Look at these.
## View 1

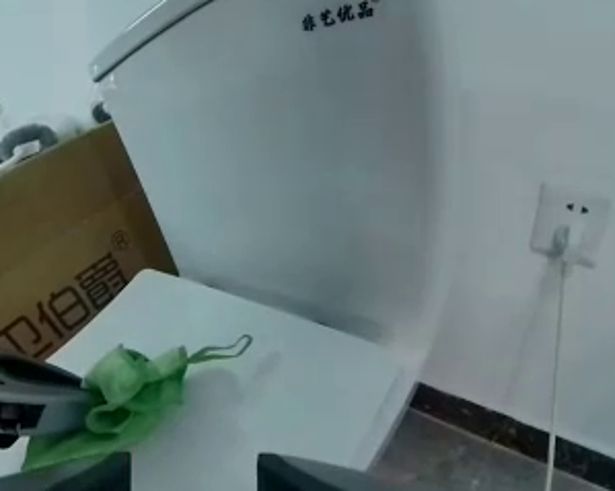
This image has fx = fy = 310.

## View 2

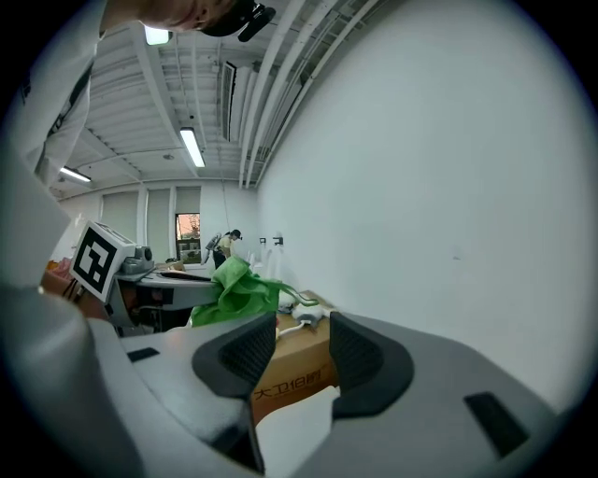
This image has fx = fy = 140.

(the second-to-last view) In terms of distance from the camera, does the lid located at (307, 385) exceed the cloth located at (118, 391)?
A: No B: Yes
B: Yes
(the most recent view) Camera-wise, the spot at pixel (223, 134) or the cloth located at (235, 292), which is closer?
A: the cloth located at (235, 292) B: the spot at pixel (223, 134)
A: the cloth located at (235, 292)
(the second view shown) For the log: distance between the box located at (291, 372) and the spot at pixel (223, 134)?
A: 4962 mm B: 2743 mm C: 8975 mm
B: 2743 mm
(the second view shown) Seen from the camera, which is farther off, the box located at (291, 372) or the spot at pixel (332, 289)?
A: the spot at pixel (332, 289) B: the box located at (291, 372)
A: the spot at pixel (332, 289)
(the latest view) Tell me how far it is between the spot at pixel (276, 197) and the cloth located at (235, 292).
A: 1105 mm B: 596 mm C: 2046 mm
C: 2046 mm
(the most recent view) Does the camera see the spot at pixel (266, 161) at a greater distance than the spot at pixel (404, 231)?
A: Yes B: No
A: Yes
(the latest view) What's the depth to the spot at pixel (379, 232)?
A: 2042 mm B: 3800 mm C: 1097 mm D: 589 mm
D: 589 mm
